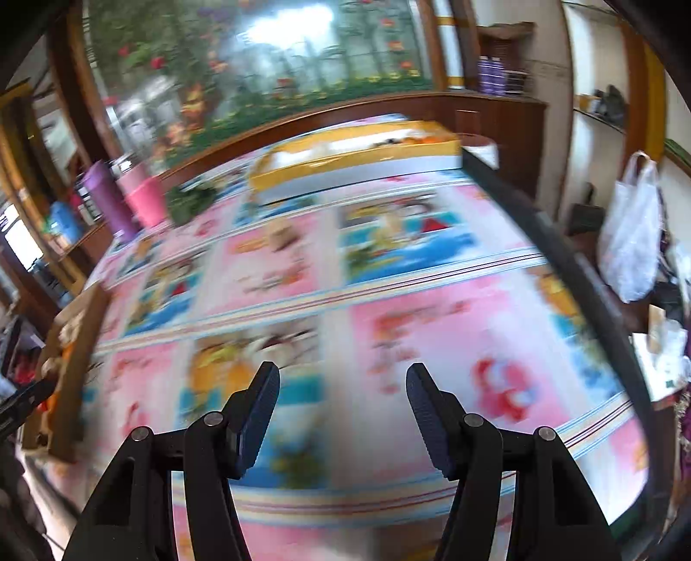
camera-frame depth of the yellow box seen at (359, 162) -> About 0.310 m
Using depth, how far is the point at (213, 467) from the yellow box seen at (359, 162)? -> About 0.342 m
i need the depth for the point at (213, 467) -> About 0.053 m
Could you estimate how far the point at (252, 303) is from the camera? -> About 0.231 m
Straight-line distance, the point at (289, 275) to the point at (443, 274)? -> About 0.137 m
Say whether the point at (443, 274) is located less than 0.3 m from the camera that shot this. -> Yes
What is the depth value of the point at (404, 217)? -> About 0.263 m
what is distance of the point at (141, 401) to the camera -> About 0.183 m
